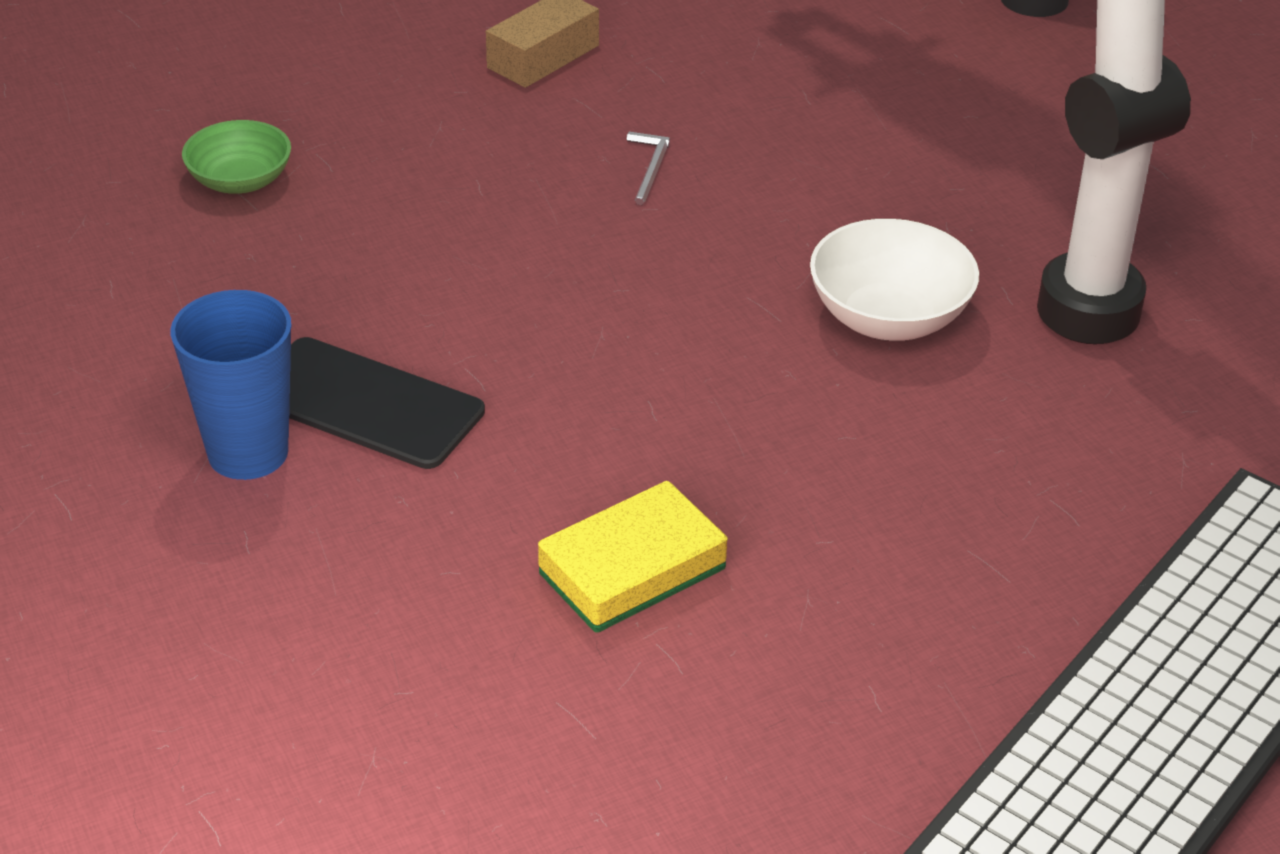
1. For the point at <189, 671> and the bowl at pixel <237, 155>, which is farther from the camera? Tell me briefly.
The bowl at pixel <237, 155>, I'd say.
2. Please identify which of the cup at pixel <242, 389> and the box at pixel <542, 39> is nearest the camera. Tell me briefly.
The cup is the nearer one.
3. The point at <534, 510> — depth? Tell me briefly.
4.8 ft or so.
4. Which one is deeper in the image, the point at <981, 823> or the point at <1123, 264>? Tell me briefly.
The point at <1123, 264> is further away.
